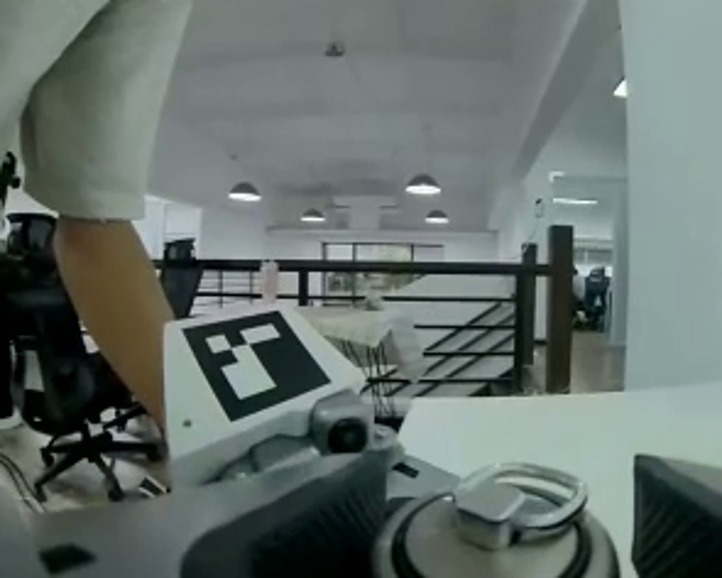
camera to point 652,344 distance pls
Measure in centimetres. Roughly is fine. Its depth is about 79 centimetres.
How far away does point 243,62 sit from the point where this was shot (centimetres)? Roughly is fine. 404 centimetres or so.
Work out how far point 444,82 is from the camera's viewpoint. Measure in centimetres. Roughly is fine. It's 415 centimetres away.
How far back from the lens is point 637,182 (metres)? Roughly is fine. Point 637,182 sits about 0.87 metres away.
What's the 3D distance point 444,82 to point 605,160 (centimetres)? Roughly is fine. It comes to 237 centimetres.
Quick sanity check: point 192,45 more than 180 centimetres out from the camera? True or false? true
